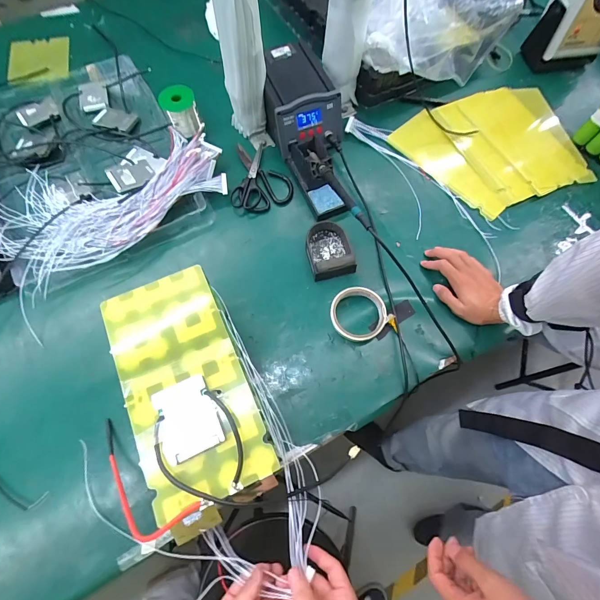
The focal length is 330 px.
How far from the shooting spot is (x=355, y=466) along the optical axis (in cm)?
112.6

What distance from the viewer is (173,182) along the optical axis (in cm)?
61.2

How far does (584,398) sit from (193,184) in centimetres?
70.2

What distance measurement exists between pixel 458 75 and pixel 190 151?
0.544 m

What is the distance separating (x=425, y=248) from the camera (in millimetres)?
621

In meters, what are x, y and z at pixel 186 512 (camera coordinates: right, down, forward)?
(-0.117, 0.220, 0.343)

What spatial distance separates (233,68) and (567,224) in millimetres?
680

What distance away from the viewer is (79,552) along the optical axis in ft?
1.460

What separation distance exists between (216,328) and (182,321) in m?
0.044

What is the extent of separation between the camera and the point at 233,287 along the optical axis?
0.600 m

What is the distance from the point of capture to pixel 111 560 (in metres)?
0.446

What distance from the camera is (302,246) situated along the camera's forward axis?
63.3 cm

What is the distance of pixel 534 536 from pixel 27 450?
0.704 meters

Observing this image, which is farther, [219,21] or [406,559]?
[406,559]

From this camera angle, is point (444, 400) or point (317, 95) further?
point (444, 400)

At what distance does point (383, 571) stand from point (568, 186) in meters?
1.148

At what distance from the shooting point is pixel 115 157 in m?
0.665

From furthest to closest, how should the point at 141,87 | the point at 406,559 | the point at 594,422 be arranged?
the point at 406,559 > the point at 141,87 > the point at 594,422

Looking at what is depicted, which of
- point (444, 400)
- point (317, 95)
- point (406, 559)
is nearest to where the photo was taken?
point (317, 95)

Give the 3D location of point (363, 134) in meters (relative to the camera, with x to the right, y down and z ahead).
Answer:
(0.134, -0.347, 0.706)

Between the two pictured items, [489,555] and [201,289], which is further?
[489,555]

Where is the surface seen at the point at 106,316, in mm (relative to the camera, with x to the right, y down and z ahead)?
(-245, 21, 422)

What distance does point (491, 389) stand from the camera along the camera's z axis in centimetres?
125.3
